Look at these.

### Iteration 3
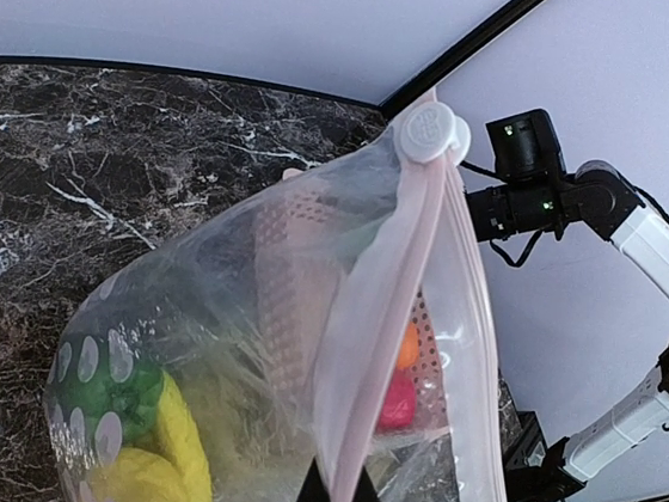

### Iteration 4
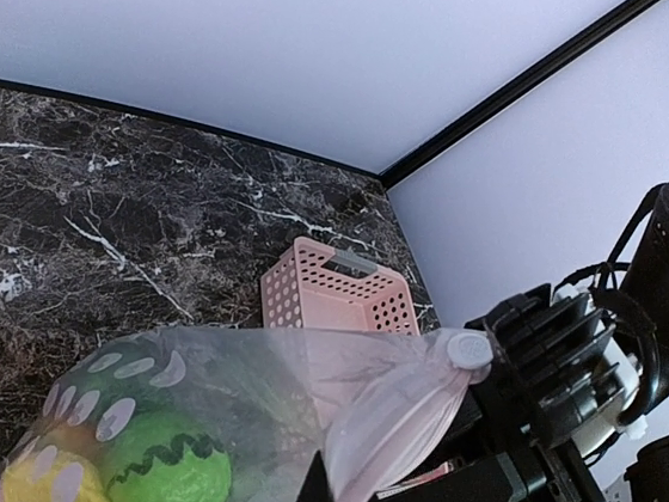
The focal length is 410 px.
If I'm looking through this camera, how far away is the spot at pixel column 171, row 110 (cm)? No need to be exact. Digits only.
53
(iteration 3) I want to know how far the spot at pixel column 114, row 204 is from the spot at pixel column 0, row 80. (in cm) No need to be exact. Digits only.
21
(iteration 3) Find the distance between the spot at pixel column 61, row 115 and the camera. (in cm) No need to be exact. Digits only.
36
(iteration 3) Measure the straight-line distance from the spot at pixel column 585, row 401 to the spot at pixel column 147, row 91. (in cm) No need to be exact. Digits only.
90
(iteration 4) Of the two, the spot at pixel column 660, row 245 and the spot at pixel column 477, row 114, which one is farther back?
spot at pixel column 477, row 114
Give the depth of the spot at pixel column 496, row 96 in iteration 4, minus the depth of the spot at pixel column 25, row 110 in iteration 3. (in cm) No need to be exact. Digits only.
44
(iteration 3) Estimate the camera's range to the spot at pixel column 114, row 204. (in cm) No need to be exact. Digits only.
37
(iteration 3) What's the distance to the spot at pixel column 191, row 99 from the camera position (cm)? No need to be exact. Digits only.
49
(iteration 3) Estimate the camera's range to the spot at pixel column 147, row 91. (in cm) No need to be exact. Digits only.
45
